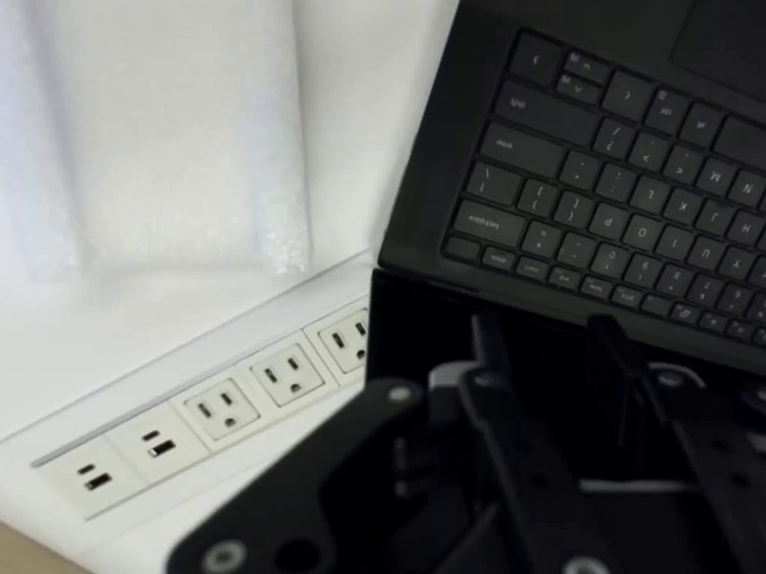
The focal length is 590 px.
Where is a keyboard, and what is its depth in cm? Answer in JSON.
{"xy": [642, 202], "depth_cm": 28.2}
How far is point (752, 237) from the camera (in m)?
0.298
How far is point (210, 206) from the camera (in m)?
0.253
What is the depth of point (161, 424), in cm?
29.7
